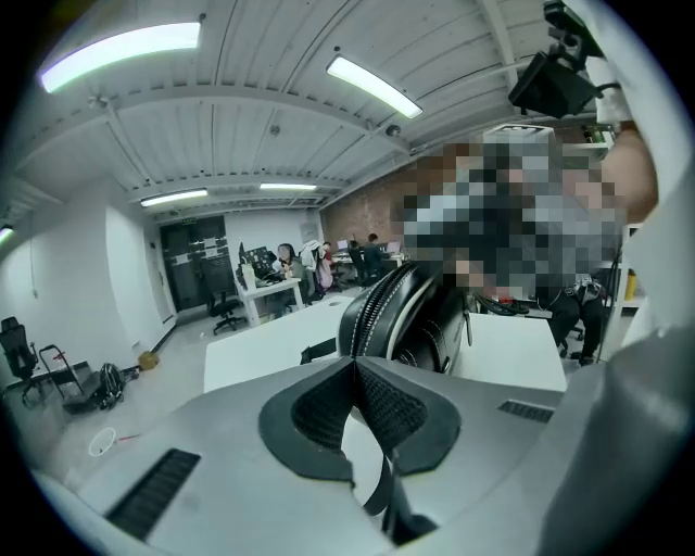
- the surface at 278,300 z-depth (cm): 199
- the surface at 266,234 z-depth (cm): 402
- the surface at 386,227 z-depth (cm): 345
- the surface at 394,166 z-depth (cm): 279
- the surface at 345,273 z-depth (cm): 403
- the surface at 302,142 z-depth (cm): 208
